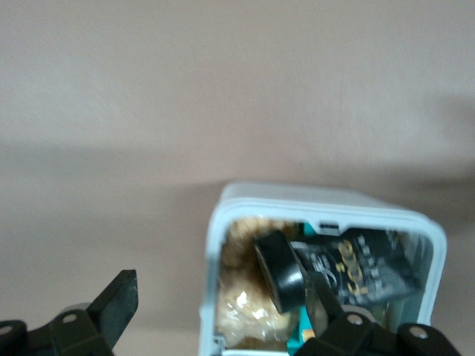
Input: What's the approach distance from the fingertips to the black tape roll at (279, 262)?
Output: about 0.026 m
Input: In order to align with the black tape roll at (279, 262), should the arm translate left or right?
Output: right
